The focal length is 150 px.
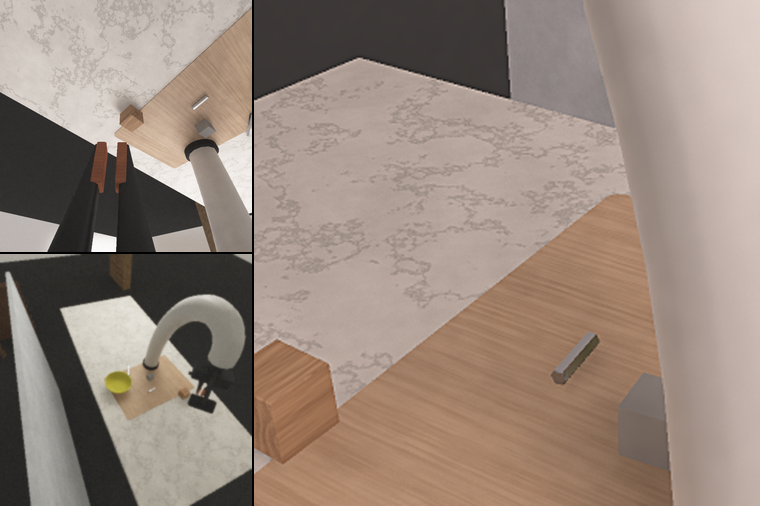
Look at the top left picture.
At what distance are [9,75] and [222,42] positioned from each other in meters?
0.395

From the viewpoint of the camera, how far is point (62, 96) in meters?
0.330

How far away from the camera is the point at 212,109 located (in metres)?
0.350

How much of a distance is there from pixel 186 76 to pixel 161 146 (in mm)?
212

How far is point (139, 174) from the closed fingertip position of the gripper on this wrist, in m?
2.304

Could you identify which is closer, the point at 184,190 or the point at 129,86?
the point at 129,86

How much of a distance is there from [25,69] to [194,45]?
12.25 inches

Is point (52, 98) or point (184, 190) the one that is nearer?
point (52, 98)

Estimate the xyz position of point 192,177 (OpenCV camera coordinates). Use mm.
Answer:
(245, 192, 566)

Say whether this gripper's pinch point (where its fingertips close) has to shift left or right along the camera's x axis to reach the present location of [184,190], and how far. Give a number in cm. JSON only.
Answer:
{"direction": "right", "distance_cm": 25.9}

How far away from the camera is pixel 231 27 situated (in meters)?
0.241

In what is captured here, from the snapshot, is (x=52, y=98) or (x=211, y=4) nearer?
(x=211, y=4)

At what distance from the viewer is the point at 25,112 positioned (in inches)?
58.92

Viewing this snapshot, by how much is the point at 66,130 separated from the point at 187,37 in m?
1.614

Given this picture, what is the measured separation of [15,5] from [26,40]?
0.155ft

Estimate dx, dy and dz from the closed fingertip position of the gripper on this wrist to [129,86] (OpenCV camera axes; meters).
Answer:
(0.017, -0.100, 0.193)

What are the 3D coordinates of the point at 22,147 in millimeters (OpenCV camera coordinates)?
(-1266, 268, 1864)

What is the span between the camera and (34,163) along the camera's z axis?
82.75 inches

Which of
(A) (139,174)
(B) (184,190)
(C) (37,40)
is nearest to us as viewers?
(C) (37,40)

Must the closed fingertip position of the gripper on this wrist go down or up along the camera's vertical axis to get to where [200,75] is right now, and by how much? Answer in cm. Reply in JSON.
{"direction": "up", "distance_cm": 11.6}

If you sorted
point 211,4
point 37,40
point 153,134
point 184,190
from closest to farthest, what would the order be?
point 211,4
point 37,40
point 153,134
point 184,190

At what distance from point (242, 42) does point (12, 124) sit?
76.65 inches

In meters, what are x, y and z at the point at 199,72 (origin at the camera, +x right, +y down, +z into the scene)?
(0.142, -0.103, 0.291)

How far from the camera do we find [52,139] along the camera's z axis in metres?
1.764

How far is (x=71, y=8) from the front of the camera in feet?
0.744

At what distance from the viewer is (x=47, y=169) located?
2.195 m

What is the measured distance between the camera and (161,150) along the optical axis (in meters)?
0.451
